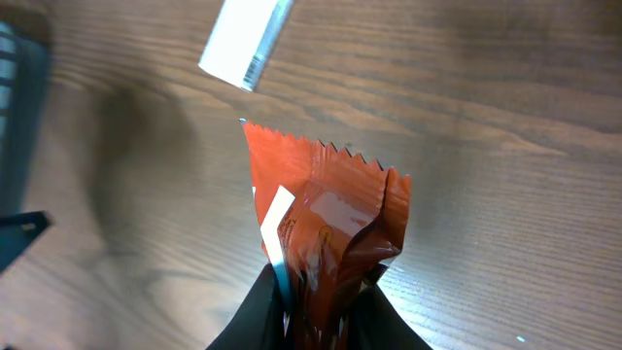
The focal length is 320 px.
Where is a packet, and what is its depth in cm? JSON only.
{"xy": [342, 227], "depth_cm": 7.4}
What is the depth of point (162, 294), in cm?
35.5
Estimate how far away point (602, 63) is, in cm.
21.9
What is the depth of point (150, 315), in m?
0.363
